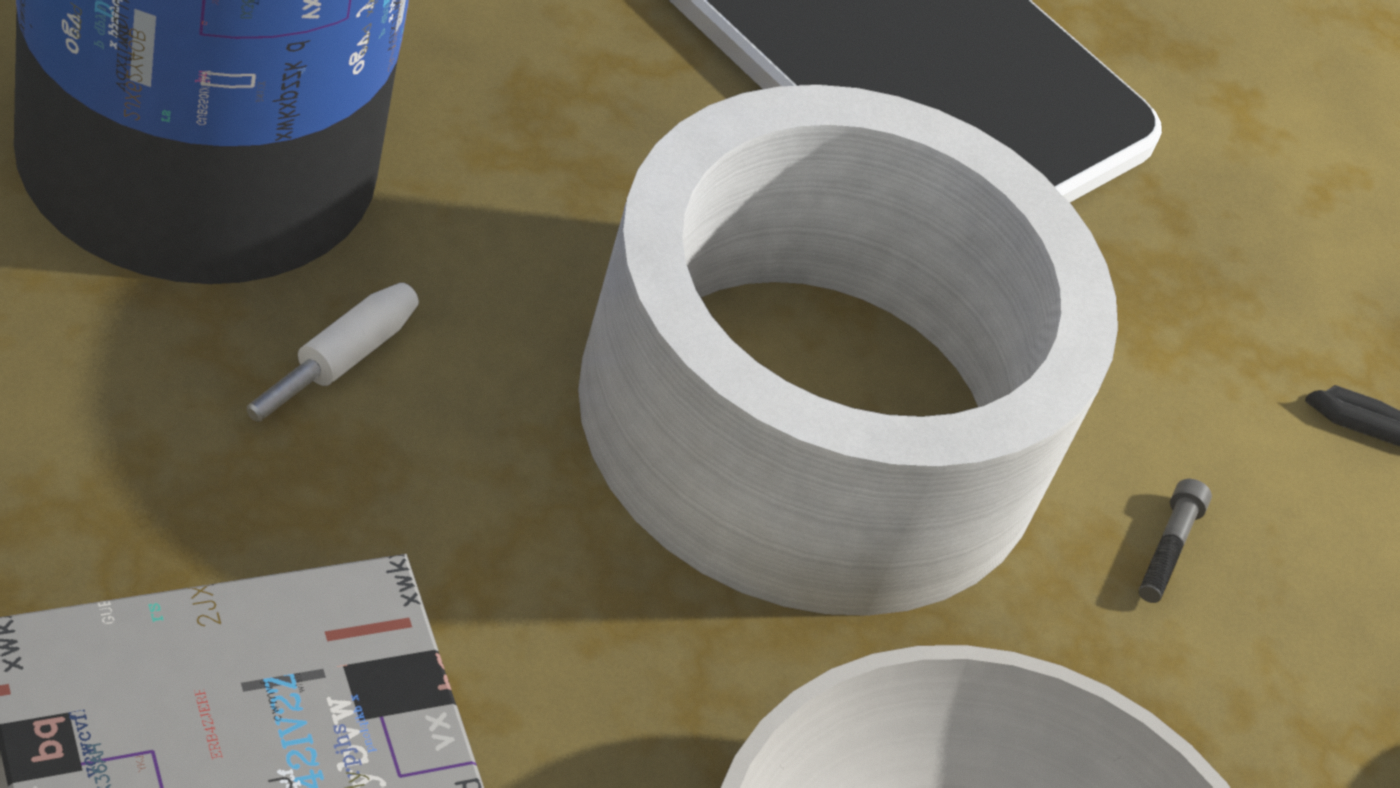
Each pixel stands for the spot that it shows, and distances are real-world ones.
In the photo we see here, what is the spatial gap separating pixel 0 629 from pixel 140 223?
0.108 meters

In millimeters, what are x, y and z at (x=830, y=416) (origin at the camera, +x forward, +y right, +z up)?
(468, 24, -4)

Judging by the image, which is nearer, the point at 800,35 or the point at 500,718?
the point at 500,718

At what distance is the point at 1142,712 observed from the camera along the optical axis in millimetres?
469

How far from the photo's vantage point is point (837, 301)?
0.555m

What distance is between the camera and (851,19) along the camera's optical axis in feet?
1.980

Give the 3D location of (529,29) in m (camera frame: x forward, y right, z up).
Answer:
(0.589, -0.039, 0.084)

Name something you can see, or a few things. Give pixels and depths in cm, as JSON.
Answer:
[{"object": "bolt", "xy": [1174, 536], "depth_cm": 52.4}]

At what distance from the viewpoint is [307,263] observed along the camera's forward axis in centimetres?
52.9

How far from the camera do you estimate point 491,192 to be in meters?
0.553

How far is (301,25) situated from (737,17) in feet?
0.491

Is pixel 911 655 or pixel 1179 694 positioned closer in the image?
pixel 911 655

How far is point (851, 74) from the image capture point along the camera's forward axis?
0.591m

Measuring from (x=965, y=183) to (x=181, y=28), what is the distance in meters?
0.161

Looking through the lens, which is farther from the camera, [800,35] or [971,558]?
[800,35]

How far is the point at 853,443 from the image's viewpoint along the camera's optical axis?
1.527ft

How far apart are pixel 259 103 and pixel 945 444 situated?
0.473 feet

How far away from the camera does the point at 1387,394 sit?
1.882 ft
